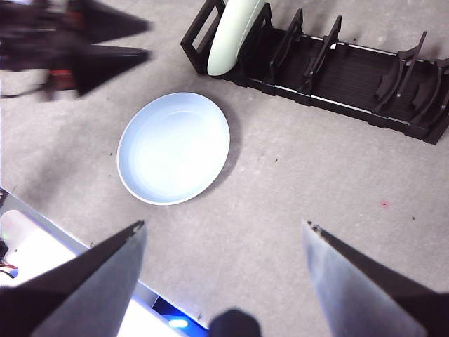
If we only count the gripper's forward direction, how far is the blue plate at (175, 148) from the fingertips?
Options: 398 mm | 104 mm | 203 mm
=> 398 mm
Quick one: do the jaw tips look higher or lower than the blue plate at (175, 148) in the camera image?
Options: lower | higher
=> lower
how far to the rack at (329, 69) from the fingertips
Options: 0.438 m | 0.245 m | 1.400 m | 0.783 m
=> 0.438 m
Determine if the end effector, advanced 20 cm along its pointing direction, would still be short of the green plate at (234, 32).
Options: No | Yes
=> Yes
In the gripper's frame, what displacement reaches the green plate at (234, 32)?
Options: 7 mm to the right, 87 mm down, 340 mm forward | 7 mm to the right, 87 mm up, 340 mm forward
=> 7 mm to the right, 87 mm up, 340 mm forward
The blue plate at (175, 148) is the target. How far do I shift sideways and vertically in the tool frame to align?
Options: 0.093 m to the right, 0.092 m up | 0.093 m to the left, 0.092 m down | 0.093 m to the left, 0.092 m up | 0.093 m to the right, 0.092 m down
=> 0.093 m to the left, 0.092 m down
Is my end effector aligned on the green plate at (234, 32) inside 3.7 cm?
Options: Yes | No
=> No
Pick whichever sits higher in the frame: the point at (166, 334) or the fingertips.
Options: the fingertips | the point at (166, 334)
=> the fingertips
